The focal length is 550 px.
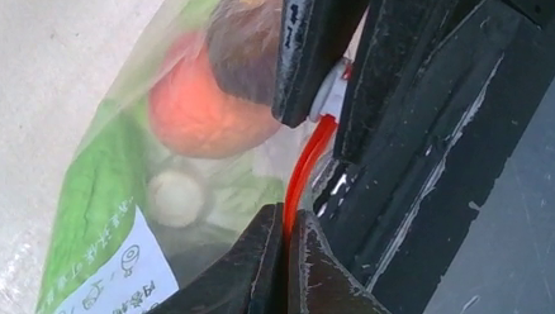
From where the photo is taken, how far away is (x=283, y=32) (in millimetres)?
98

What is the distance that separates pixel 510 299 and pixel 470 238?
0.201 feet

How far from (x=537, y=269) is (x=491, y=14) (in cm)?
21.2

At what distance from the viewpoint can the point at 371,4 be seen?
0.277ft

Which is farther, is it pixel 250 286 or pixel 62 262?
pixel 62 262

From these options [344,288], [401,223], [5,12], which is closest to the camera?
[344,288]

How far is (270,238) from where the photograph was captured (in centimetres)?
11.7

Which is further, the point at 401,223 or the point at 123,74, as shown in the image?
the point at 401,223

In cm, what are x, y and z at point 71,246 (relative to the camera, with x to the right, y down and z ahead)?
(-13.1, 5.7, 36.2)

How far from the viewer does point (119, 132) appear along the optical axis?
36.7 centimetres

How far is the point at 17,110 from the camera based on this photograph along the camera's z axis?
1.178 feet

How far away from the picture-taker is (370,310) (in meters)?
0.081

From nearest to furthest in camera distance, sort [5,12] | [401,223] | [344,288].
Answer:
[344,288], [5,12], [401,223]

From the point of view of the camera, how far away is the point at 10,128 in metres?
0.358

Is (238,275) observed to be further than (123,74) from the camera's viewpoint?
No

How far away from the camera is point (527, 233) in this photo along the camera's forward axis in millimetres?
436

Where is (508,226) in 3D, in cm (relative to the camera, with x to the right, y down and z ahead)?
(18.7, 5.6, 43.2)

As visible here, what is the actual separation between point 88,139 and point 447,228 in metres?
0.270

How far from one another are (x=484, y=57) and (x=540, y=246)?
0.531 feet

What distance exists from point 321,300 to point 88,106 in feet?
1.041

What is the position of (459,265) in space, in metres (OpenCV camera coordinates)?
(0.142, 0.084, 0.422)

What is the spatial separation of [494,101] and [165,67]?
0.258 metres

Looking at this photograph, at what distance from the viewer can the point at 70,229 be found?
0.364 metres
